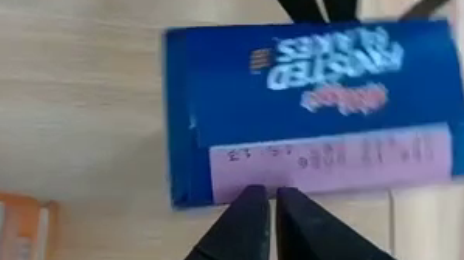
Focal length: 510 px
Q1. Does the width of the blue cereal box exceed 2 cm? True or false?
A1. True.

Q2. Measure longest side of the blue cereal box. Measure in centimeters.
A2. 6.9 cm.

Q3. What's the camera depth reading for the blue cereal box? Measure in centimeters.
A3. Around 11.3 cm.

